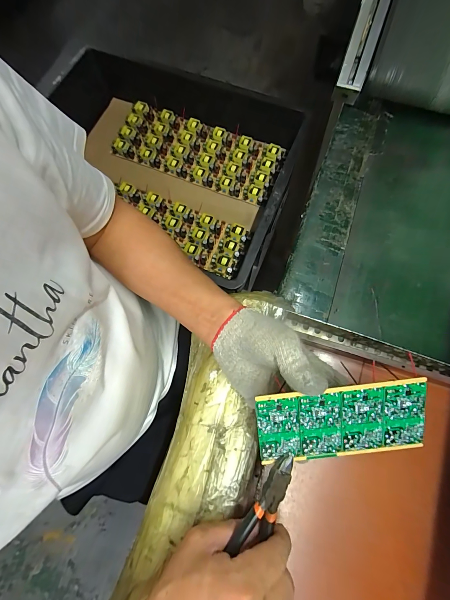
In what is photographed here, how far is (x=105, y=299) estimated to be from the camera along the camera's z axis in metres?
0.305

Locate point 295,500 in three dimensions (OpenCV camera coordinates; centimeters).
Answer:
(8.0, 22.6, 32.6)

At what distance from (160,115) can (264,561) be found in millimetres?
835

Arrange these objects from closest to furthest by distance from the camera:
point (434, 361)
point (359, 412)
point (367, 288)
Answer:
point (359, 412) < point (434, 361) < point (367, 288)

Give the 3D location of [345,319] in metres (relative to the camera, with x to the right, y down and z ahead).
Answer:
(0.173, 0.028, 0.404)

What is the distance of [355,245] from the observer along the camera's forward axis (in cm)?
44.0

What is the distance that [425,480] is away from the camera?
32.6 centimetres

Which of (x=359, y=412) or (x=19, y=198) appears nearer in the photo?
(x=19, y=198)

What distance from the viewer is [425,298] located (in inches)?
16.37

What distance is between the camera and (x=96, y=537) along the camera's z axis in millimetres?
1040

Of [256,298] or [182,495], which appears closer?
[182,495]

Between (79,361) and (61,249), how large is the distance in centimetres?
10.6

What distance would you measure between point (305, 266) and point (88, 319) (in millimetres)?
303

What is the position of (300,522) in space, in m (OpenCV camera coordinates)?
(0.084, 0.247, 0.320)

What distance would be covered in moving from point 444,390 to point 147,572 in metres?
0.388

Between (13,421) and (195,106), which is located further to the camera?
(195,106)

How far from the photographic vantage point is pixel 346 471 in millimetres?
335

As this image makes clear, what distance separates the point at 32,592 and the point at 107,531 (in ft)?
1.119

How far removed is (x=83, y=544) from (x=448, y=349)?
4.312 ft

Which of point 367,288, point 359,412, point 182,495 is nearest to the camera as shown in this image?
point 359,412

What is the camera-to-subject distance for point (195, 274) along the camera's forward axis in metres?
0.346

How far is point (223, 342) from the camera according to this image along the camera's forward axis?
0.313 meters

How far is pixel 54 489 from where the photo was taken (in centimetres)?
25.0
